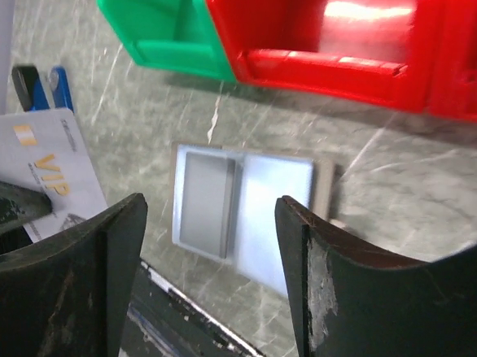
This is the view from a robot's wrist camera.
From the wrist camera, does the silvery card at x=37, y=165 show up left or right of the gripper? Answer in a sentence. With respect to the fingers, the silvery card at x=37, y=165 is located on the left.
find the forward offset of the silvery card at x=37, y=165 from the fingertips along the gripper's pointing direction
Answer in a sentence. Projected onto the approach axis, the distance from the fingertips to the silvery card at x=37, y=165 comes to 2.2 centimetres.
